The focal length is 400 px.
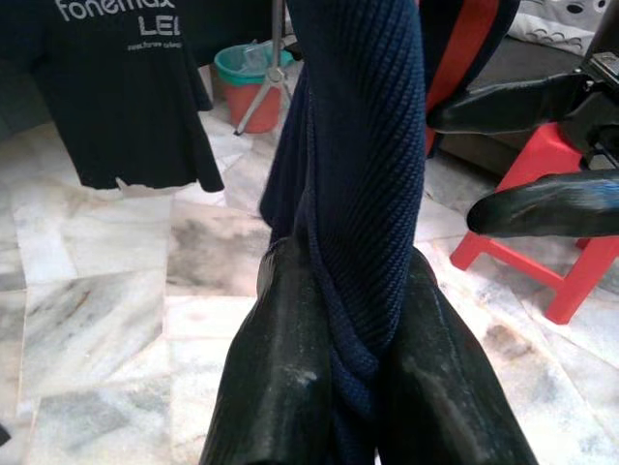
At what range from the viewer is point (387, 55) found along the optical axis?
55mm

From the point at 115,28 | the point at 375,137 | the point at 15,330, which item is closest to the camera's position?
the point at 375,137

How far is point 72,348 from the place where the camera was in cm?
87.2

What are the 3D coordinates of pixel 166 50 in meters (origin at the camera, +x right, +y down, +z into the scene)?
(-0.273, -0.344, 0.730)

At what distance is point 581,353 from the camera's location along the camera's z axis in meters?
0.949

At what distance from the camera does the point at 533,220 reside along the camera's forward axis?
134 millimetres

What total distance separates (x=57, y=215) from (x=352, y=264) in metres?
1.314

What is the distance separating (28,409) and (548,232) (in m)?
0.987

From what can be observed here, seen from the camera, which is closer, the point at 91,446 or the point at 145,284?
the point at 91,446

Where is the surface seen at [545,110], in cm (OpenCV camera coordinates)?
(12.1, -6.4, 20.2)

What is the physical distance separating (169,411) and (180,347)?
0.455 ft

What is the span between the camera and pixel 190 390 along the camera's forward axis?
0.825m

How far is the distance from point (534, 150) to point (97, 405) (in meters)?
1.088

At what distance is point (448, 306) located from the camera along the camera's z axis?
64 mm

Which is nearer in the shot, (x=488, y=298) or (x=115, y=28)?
(x=115, y=28)

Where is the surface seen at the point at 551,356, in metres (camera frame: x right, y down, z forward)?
(0.581, 0.296, 0.940)

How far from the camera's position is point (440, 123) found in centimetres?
20.5

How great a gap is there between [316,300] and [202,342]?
0.905 meters

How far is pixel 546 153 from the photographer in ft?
2.797

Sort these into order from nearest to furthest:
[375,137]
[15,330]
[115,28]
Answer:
1. [375,137]
2. [115,28]
3. [15,330]

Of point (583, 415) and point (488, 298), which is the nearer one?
point (583, 415)

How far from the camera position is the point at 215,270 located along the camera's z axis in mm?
1031

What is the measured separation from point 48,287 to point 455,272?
1.067m
